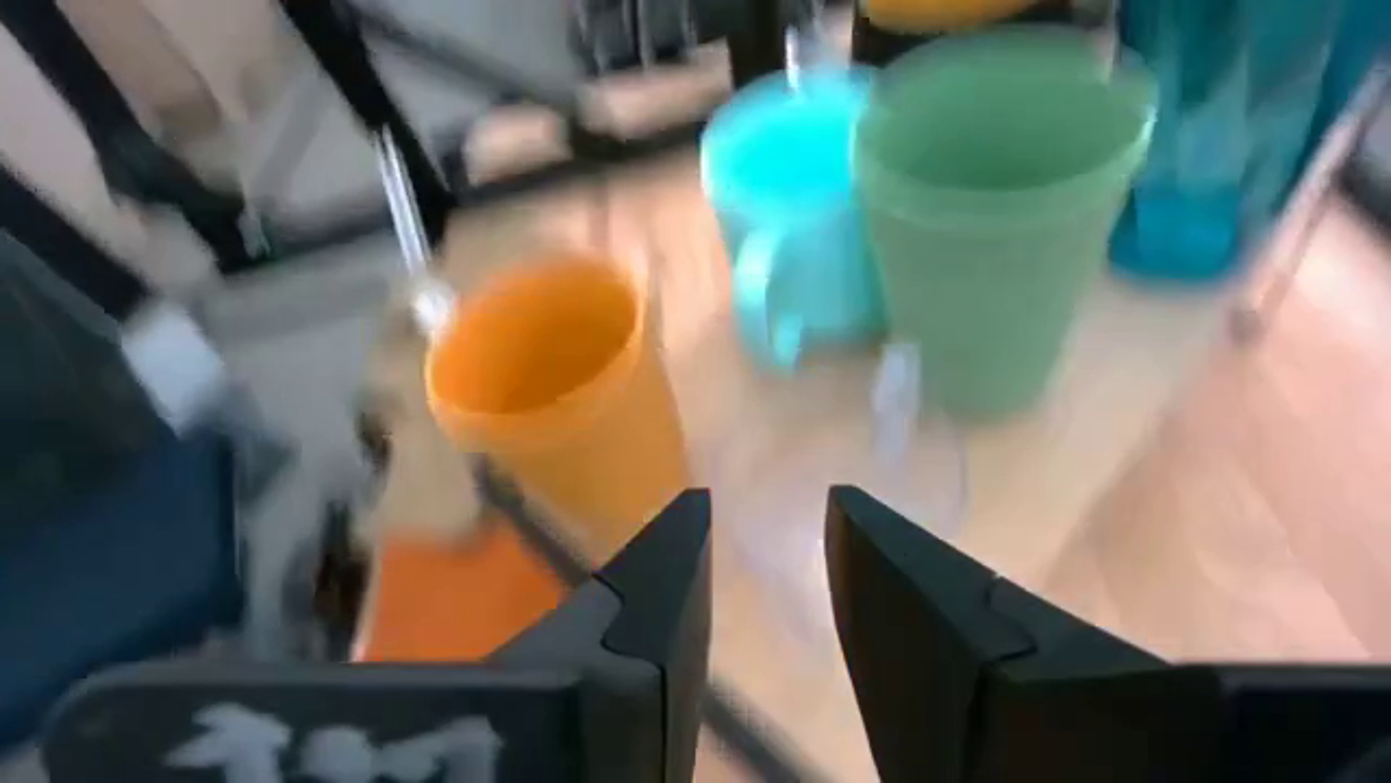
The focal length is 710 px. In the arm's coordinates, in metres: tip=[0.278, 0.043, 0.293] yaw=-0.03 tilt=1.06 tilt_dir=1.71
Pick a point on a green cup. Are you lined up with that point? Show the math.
Green cup: at (1003, 138)
Going straight down, the gripper lands: below the picture
Error right in the picture ≈ 0.082 m
Error up in the picture ≈ 0.174 m
Picture right, in the arm's axes = (cos(yaw), sin(yaw)) = (cos(-0.03), sin(-0.03)) = (1.000, -0.030)
Picture up, in the arm's axes = (-sin(yaw), cos(yaw)) = (0.030, 1.000)
Move = error right * picture right + error up * picture up = 0.082 * (1.000, -0.030) + 0.174 * (0.030, 1.000) = (0.087, 0.172) m
Goal = tip + move = (0.278, 0.043) + (0.087, 0.172) = (0.365, 0.215) m
Length of the move = sqrt(0.087^2 + 0.172^2) = 0.193 m
Lined up (within 0.02 m)? 0.193 >= 0.02, so no
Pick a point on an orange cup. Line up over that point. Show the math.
Orange cup: at (548, 388)
Going straight down, the gripper lands: below the picture
Error right in the picture ≈ -0.102 m
Error up in the picture ≈ 0.124 m
Picture right, in the arm's axes = (cos(yaw), sin(yaw)) = (cos(-0.03), sin(-0.03)) = (1.000, -0.030)
Picture up, in the arm's axes = (-sin(yaw), cos(yaw)) = (0.030, 1.000)
Move = error right * picture right + error up * picture up = -0.102 * (1.000, -0.030) + 0.124 * (0.030, 1.000) = (-0.098, 0.127) m
Goal = tip + move = (0.278, 0.043) + (-0.098, 0.127) = (0.180, 0.170) m
Length of the move = sqrt((-0.098)^2 + 0.127^2) = 0.160 m
Lined up to begin with (within 0.02 m)? 0.160 >= 0.02, so no
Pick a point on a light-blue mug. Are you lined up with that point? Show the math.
Light-blue mug: at (779, 133)
Going straight down, the gripper lands: below the picture
Error right in the picture ≈ 0.002 m
Error up in the picture ≈ 0.244 m
Picture right, in the arm's axes = (cos(yaw), sin(yaw)) = (cos(-0.03), sin(-0.03)) = (1.000, -0.030)
Picture up, in the arm's axes = (-sin(yaw), cos(yaw)) = (0.030, 1.000)
Move = error right * picture right + error up * picture up = 0.002 * (1.000, -0.030) + 0.244 * (0.030, 1.000) = (0.009, 0.244) m
Goal = tip + move = (0.278, 0.043) + (0.009, 0.244) = (0.287, 0.287) m
Length of the move = sqrt(0.009^2 + 0.244^2) = 0.244 m
Lined up (within 0.02 m)? 0.244 >= 0.02, so no
